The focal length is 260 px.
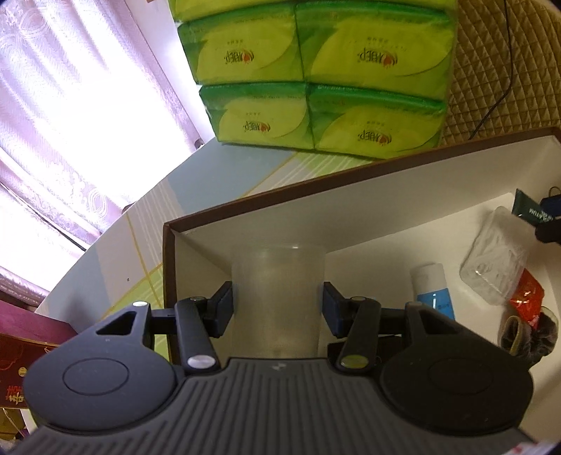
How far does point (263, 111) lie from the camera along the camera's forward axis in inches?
10.27

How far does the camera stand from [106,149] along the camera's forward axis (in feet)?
3.102

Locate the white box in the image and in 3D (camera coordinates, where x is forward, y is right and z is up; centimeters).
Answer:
(267,206), at (15.0, -0.7, 1.0)

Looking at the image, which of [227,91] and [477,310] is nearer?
[477,310]

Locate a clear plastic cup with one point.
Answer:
[276, 294]

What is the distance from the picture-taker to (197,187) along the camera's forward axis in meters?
0.311

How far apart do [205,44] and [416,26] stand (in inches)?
7.76

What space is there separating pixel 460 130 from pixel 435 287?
23.67 inches

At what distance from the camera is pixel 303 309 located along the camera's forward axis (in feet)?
0.397

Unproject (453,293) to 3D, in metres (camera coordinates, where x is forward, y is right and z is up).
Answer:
(0.194, 0.161, -0.064)

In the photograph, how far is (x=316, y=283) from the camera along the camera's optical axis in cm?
12.5

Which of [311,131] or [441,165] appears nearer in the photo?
[441,165]

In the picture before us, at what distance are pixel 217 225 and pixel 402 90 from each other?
18.8 cm

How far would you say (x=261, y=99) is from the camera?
0.249 metres

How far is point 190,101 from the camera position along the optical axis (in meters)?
1.042

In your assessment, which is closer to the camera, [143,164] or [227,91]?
[227,91]

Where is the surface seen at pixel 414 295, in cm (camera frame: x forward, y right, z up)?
(19.8, 11.8, -6.2)

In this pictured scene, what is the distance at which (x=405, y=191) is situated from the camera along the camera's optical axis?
16.4 centimetres

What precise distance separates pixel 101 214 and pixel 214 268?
124.0 centimetres
